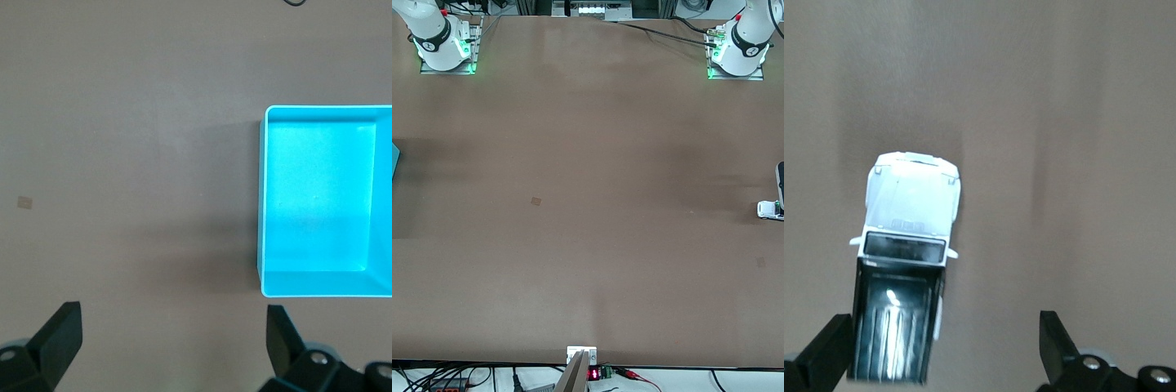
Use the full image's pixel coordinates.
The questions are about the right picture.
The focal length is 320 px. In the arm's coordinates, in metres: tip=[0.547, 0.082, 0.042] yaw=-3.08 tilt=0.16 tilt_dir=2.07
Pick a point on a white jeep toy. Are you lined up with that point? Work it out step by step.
White jeep toy: at (908, 212)
Where the gripper would land: (947, 281)
Offset right in the picture ≈ -0.016 m
Offset up in the picture ≈ 0.058 m
Picture right, in the arm's axes = (cos(yaw), sin(yaw)) = (cos(-3.08), sin(-3.08)) = (-0.998, -0.062)
Picture up, in the arm's axes = (-sin(yaw), cos(yaw)) = (0.062, -0.998)
Move = offset right × picture right + offset up × picture up = -0.016 × (-0.998, -0.062) + 0.058 × (0.062, -0.998) = (0.020, -0.057) m
Target = tip + move = (0.547, 0.082) + (0.020, -0.057) = (0.567, 0.025) m
Length of the move = √(0.020² + (-0.057)²) = 0.060 m
Lined up (within 0.02 m)? 0.060 ≥ 0.02, so no
